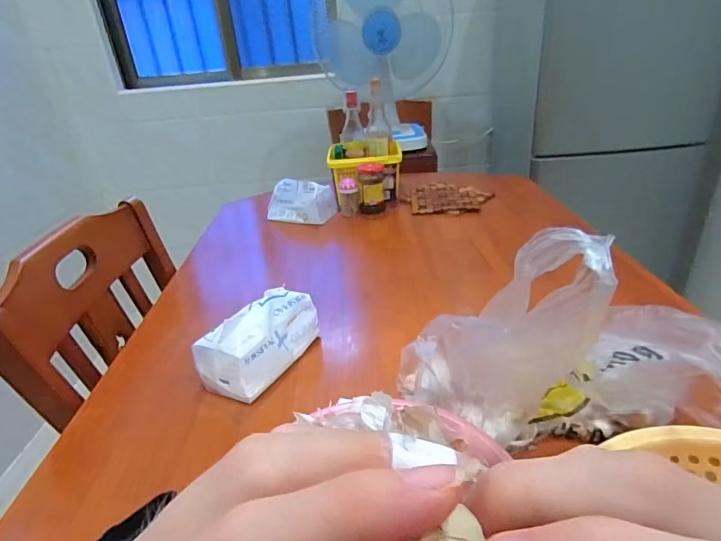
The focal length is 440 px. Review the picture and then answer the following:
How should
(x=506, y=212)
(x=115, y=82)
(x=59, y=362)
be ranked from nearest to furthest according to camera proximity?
(x=59, y=362) < (x=506, y=212) < (x=115, y=82)

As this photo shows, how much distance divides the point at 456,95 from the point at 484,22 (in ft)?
0.956

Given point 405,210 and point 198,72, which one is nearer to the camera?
point 405,210

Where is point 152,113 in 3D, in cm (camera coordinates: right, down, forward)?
(-90.4, -68.1, 189.6)

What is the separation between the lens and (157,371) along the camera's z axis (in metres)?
0.615

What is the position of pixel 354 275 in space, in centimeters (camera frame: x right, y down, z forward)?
(-1.1, 0.9, 82.0)

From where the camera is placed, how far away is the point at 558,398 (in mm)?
455

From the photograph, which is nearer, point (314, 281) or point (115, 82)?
point (314, 281)

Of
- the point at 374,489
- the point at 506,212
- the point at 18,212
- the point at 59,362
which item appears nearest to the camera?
the point at 374,489

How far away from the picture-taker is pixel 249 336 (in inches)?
21.52

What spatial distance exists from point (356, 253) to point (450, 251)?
0.191 m

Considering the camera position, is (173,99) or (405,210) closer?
(405,210)

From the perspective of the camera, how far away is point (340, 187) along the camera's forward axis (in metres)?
1.074

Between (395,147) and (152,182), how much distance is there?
4.283 ft

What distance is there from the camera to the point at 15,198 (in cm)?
160.2

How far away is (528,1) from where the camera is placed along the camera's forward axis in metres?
1.572

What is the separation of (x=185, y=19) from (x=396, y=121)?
1087mm

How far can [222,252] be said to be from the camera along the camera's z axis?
849mm

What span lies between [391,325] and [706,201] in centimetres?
156.5

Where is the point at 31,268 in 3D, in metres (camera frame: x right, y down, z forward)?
(-0.455, -0.003, 0.606)

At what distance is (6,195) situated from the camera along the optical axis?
61.93 inches

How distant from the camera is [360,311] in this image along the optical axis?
0.715 m

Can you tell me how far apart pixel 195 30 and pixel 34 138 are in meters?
0.790
